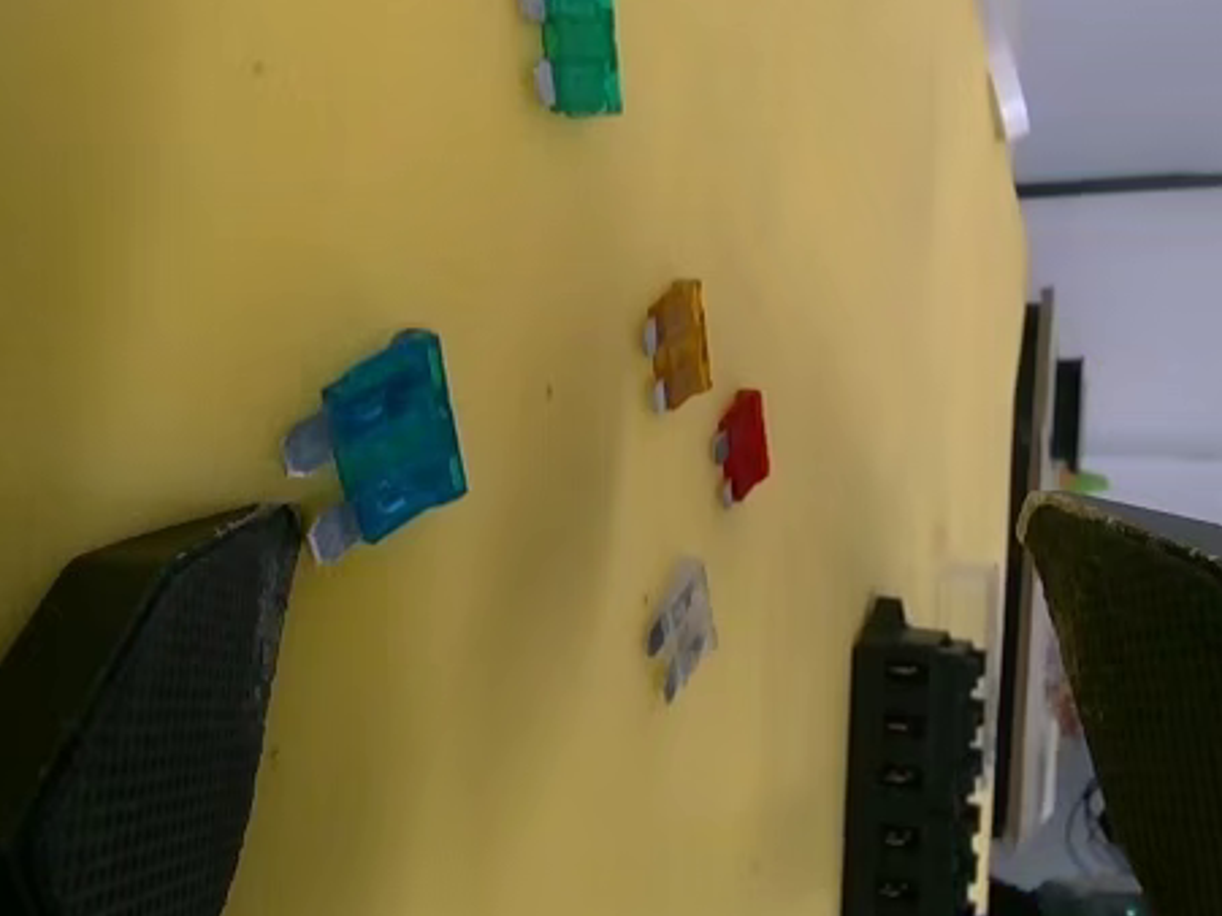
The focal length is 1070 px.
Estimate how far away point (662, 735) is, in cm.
17.8
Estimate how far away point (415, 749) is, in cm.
11.4
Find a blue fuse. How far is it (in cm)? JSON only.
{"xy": [383, 426], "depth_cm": 10.3}
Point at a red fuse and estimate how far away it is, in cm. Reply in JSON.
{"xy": [738, 448], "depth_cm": 20.1}
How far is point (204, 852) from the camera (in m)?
0.074
